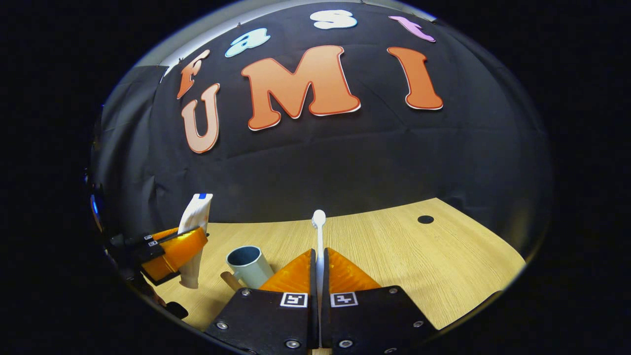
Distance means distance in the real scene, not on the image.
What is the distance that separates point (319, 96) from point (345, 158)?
0.220 meters

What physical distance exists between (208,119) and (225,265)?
0.601 meters

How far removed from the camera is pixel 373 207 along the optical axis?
0.487 metres

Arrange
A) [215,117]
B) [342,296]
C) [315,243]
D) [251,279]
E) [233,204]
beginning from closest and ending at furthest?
1. [342,296]
2. [251,279]
3. [315,243]
4. [215,117]
5. [233,204]

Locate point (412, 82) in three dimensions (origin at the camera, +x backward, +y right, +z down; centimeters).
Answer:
(-31.7, 29.0, -34.4)

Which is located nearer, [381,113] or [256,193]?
[381,113]

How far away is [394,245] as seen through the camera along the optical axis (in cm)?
28.9

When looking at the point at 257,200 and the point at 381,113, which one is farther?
the point at 257,200

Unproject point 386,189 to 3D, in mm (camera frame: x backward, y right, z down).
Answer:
(-460, 214, 23)

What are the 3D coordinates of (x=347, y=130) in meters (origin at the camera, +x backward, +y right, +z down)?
(-0.423, 0.085, -0.168)

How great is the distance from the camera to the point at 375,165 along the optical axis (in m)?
0.444

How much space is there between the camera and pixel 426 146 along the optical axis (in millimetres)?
390

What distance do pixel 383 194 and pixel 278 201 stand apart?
14.00 inches

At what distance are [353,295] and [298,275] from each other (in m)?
0.046

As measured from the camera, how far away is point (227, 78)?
0.404 m

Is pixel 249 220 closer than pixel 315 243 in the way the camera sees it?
No

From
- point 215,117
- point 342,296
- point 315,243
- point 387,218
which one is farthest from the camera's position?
point 215,117

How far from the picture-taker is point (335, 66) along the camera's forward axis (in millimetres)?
345

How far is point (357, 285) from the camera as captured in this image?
7.9 cm

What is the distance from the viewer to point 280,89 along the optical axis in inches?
15.77

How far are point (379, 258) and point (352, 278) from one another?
0.734ft

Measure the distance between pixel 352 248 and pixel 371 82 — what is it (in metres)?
0.502

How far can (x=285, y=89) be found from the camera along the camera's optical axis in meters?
0.399
